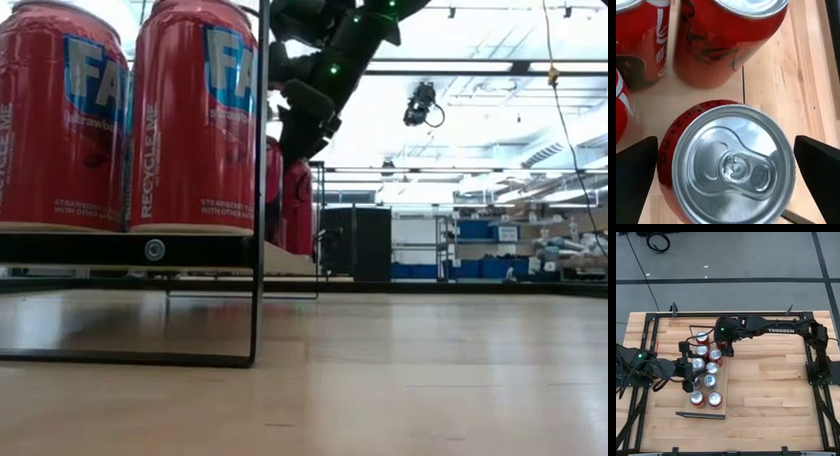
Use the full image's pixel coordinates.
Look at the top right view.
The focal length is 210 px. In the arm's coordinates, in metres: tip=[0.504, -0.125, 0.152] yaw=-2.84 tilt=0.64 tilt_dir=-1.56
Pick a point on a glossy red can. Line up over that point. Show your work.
Glossy red can: pixel (726, 164)
Spot straight below the gripper: (729, 142)
Gap right in the picture ≈ -0.008 m
Gap up in the picture ≈ -0.010 m
Picture right, in the arm's axes = (cos(yaw), sin(yaw)) = (cos(-2.84), sin(-2.84)) = (-0.955, -0.297)
Picture up, in the arm's axes = (-sin(yaw), cos(yaw)) = (0.297, -0.955)
Move = gap right · picture right + gap up · picture up = -0.008 · (-0.955, -0.297) + (-0.010) · (0.297, -0.955) = (0.005, 0.012) m
Target = tip + move = (0.504, -0.125) + (0.005, 0.012) = (0.509, -0.113) m
Length of the move = √(0.005² + 0.012²) = 0.013 m
Lined up already (within 0.02 m)? 0.013 < 0.02, so yes
